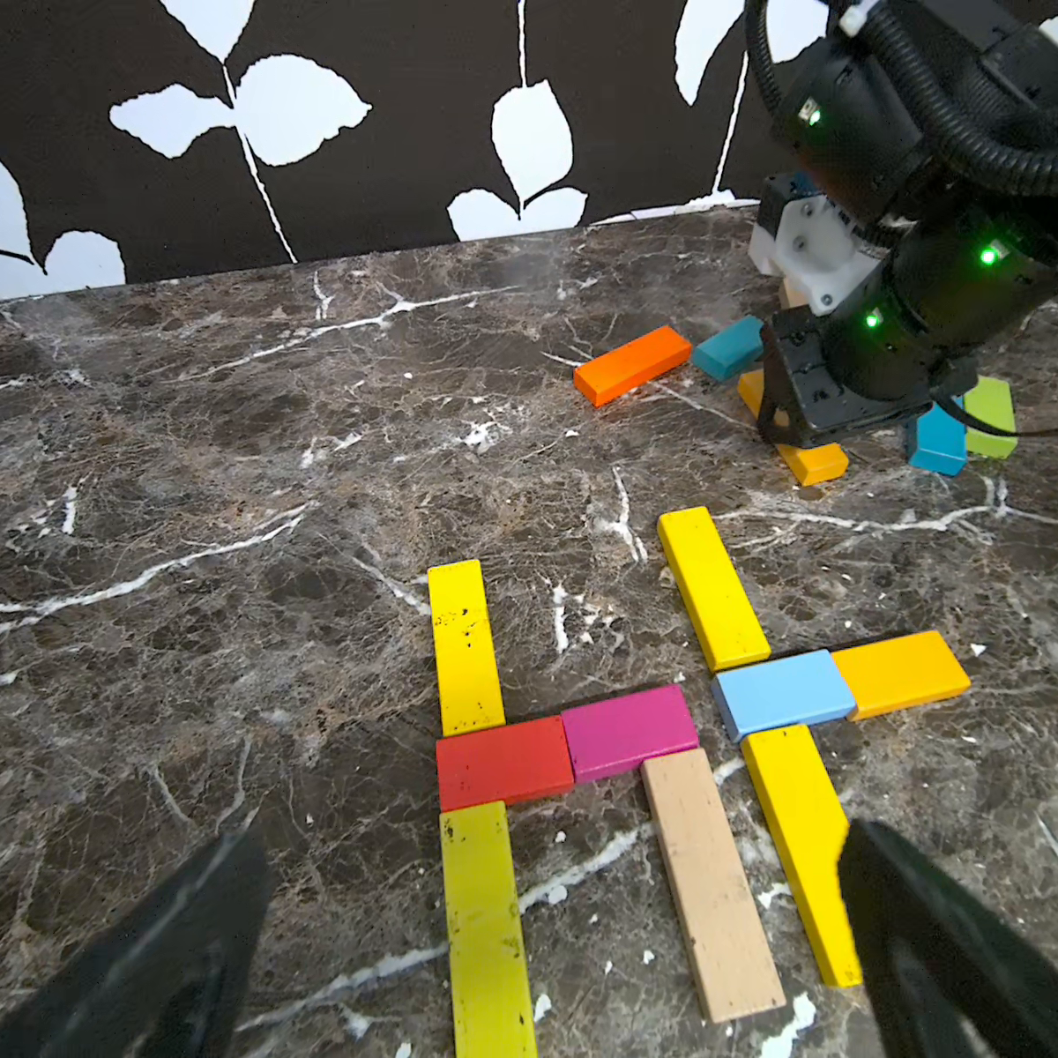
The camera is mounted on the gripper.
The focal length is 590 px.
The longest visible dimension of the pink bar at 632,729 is 2.3 in.
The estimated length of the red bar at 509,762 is 2.3 in.
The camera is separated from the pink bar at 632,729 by 10.9 in.
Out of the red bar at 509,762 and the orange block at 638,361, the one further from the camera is the orange block.
